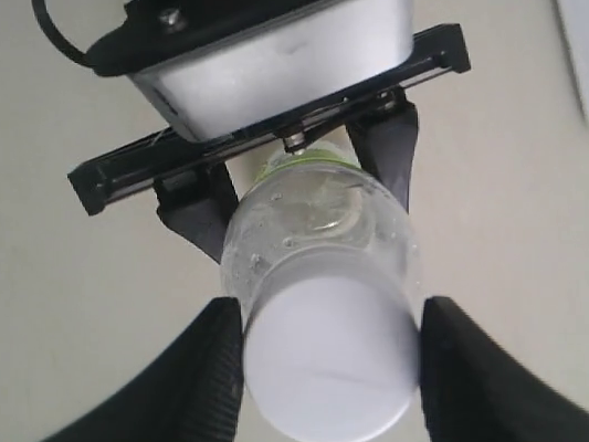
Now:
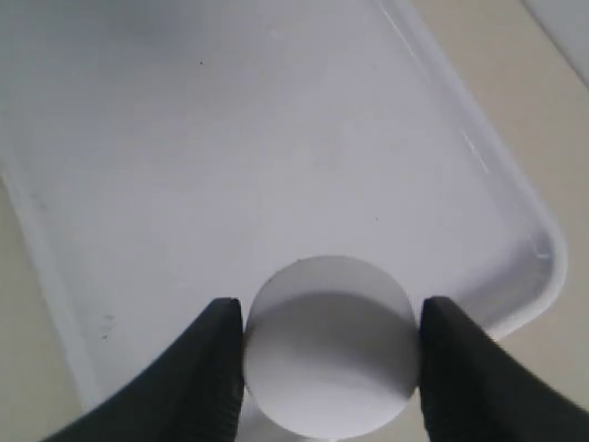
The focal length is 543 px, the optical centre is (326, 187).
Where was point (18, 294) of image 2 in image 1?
[543, 33]
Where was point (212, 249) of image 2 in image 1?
out of view
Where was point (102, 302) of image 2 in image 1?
[586, 50]
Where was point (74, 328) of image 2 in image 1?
[573, 60]
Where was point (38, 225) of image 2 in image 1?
out of view
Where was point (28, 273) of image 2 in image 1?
[549, 23]
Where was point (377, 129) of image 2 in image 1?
out of view
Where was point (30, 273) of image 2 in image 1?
[550, 23]
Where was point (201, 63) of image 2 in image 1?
out of view
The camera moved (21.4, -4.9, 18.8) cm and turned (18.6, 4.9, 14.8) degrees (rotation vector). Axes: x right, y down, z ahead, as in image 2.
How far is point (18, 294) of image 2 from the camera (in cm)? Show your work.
Match in image 1: (543, 33)
Lens distortion: small
With the camera's turn undone = (543, 33) rotated by (-18.6, -4.9, -14.8) degrees = (461, 173)
Disparity in x = 461 − 18 = 443 px
Pixels from centre = 461 − 326 = 135 px
Depth = (focal length × move right − pixels from centre × move ahead) ÷ disparity = (543 × 21.4 − 135 × 18.8) ÷ 443 = (11620.2 − 2538) ÷ 443 = 9082.2 ÷ 443 = 20.5 cm
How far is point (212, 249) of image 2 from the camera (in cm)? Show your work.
Match in image 1: out of view, so can't triangulate
Estimated depth ≈ 22.4 cm
